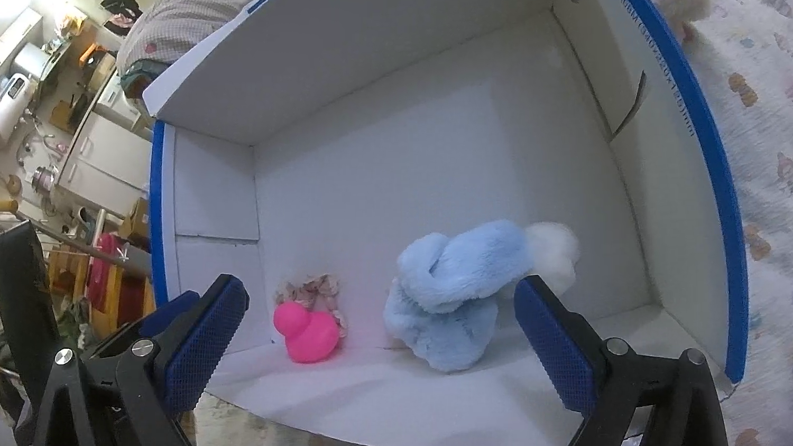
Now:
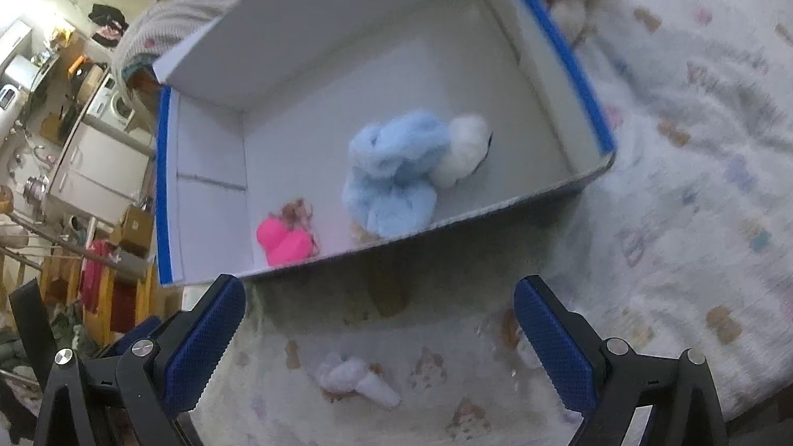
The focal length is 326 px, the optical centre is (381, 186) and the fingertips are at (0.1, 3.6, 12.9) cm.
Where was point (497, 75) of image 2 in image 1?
[583, 153]
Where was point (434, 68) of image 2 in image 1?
[502, 131]
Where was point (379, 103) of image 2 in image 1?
[426, 169]
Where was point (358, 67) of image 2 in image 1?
[400, 113]
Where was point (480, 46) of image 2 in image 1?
[563, 108]
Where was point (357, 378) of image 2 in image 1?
out of view
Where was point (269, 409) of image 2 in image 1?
out of view
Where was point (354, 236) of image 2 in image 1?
[393, 344]
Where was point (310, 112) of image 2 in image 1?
[337, 163]
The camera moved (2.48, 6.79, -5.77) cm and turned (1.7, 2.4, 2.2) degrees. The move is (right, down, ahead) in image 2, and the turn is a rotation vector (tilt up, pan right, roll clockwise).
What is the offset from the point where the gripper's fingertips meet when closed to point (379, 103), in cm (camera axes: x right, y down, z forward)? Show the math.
In image 1: (426, 169)
Lens distortion: small
With the camera's turn undone = (426, 169) rotated by (-1.7, -2.4, -2.2) degrees = (412, 177)
Shift in y = 177 - 103 = 74 px
Pixels from centre = 177 - 186 = -9 px
Depth = (focal length * move down - pixels from centre * move ahead) / shift = (326 * 6.79 - (-9) * (-5.77)) / 74 = (2213.54 - 51.93) / 74 = 2161.61 / 74 = 29.2 cm
Right of the camera ≈ -0.2 cm
Down from the camera ≈ -7.6 cm
From the fingertips = (right, down, depth) - fingertips = (-0.2, -7.6, 29.2) - (0.1, 3.6, 12.9) = (-0.3, -11.2, 16.3) cm
Between the fingers? no
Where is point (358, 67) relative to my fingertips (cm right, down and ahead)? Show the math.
In image 1: (400, 113)
Lens distortion: too large to triangulate
Depth ≈ 30.9 cm
Right of the camera ≈ -2.3 cm
Down from the camera ≈ -11.8 cm
From the fingertips = (right, down, depth) - fingertips = (-2.3, -11.8, 30.9) - (0.1, 3.6, 12.9) = (-2.4, -15.4, 18.0) cm
Between the fingers? no
